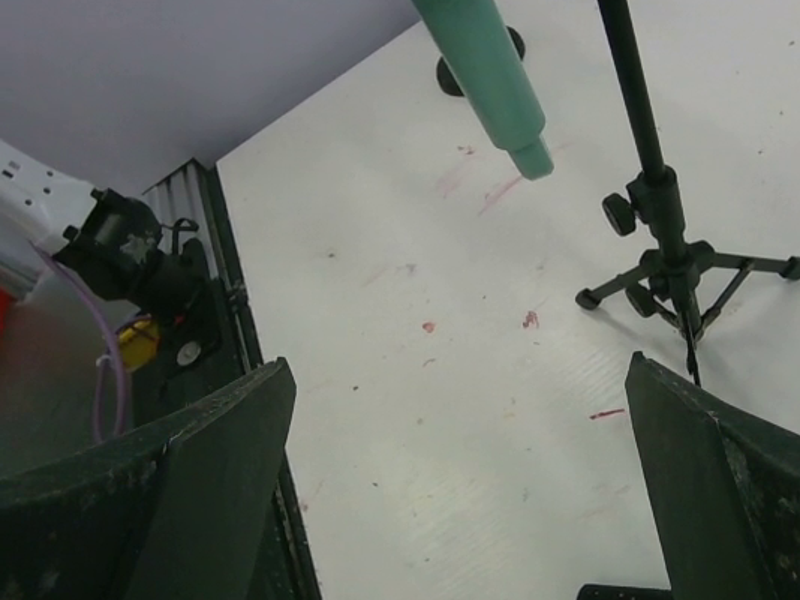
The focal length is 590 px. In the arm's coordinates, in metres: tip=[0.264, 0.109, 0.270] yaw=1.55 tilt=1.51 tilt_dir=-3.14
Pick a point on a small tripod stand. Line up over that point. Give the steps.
Small tripod stand: at (670, 269)
Spot straight below the gripper: (633, 574)
Gap right in the picture ≈ 0.059 m
Gap up in the picture ≈ 0.134 m
Picture right, in the arm's axes = (cos(yaw), sin(yaw)) = (cos(1.55), sin(1.55)) = (0.021, 1.000)
Picture up, in the arm's axes = (-sin(yaw), cos(yaw)) = (-1.000, 0.021)
Move = gap right × picture right + gap up × picture up = 0.059 × (0.021, 1.000) + 0.134 × (-1.000, 0.021) = (-0.133, 0.062) m
Target = tip + move = (0.264, 0.109) + (-0.133, 0.062) = (0.131, 0.171) m
Length of the move = √((-0.133)² + 0.062²) = 0.147 m
Lined up before the move (within 0.02 m)? 0.147 ≥ 0.02, so no
